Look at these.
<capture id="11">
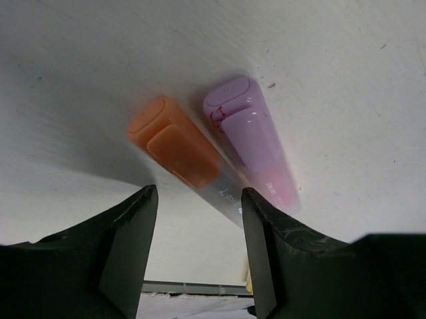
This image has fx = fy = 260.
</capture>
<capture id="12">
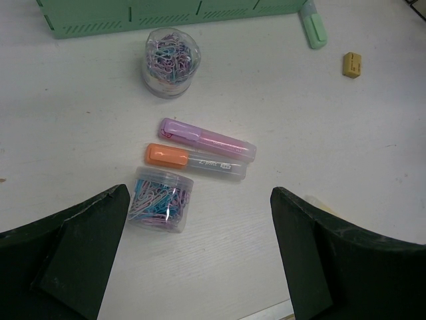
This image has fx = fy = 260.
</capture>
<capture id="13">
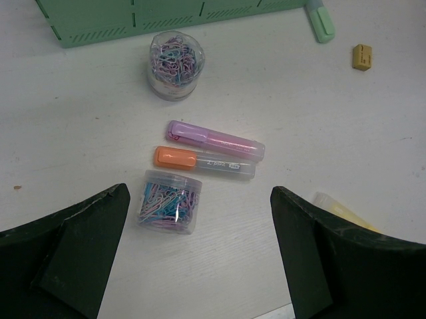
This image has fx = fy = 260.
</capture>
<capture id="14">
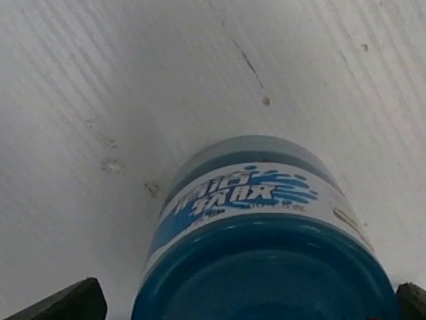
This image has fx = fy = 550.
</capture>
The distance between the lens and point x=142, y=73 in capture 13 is 0.307 m.
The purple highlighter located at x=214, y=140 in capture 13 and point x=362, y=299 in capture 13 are 0.246 m apart.
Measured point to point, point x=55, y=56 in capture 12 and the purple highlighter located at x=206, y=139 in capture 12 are 0.188 m apart.
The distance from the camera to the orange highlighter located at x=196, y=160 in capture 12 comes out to 0.296 m.
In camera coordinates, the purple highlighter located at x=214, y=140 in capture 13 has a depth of 0.301 m.
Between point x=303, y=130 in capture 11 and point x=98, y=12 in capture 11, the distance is 0.105 m.
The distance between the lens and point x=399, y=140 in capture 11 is 0.156 m.
